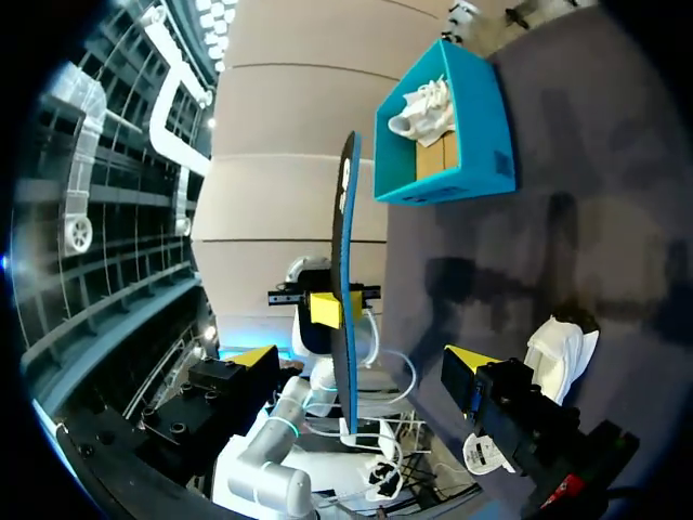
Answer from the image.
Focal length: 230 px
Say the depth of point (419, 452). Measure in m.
Its depth is about 1.679 metres.
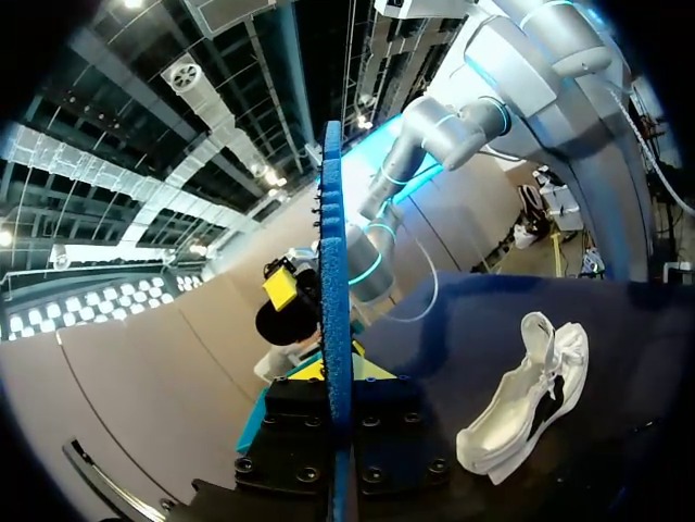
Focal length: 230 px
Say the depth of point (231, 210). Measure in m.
Its depth is about 5.709 metres.
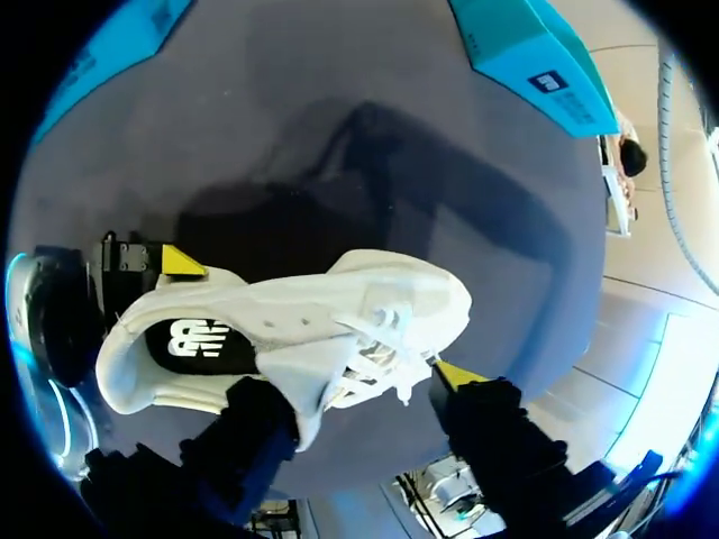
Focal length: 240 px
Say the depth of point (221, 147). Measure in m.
Its depth is about 0.145 metres.
